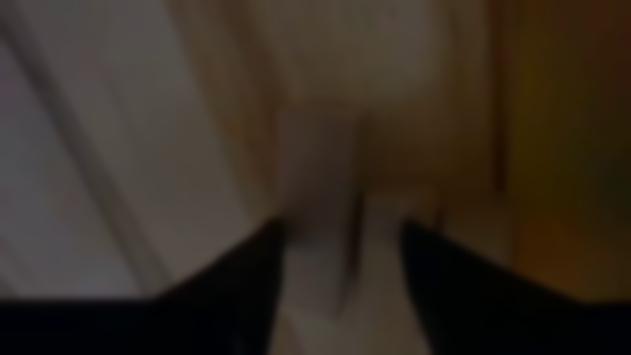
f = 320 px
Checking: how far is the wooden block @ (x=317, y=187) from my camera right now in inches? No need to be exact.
4
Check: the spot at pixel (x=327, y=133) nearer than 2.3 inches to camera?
No
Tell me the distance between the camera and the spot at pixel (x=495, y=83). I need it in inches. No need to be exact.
4
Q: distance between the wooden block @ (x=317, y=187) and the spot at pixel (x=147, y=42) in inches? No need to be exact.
3
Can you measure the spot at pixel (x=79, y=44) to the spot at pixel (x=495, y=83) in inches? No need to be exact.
5
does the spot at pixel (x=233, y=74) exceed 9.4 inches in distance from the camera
No
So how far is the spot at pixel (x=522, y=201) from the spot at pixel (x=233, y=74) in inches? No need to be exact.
4
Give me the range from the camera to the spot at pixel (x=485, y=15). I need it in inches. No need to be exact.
4
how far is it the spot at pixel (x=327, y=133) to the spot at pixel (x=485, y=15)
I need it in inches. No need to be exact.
2
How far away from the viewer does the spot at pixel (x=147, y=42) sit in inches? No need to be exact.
4
